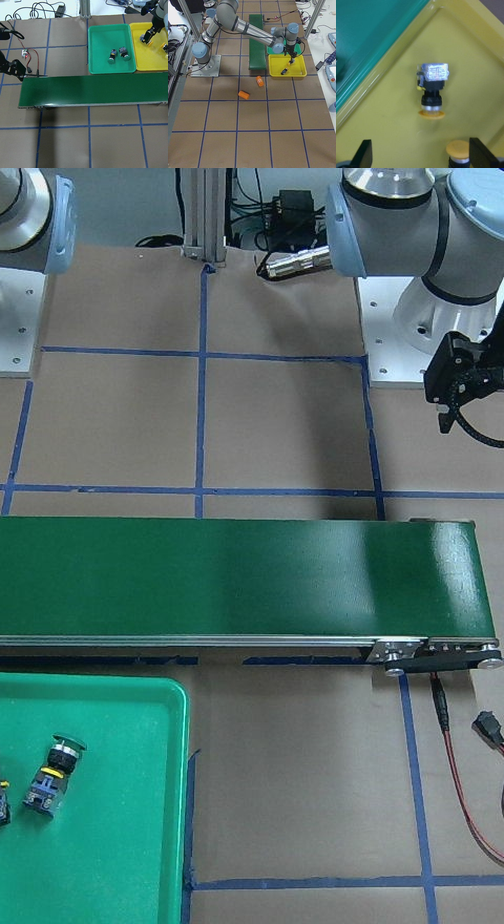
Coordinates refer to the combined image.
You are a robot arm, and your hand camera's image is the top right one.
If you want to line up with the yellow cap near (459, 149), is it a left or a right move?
right
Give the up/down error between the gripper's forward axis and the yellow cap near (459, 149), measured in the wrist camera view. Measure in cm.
down: 4.2 cm
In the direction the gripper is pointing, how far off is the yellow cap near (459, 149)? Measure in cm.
approximately 6.5 cm
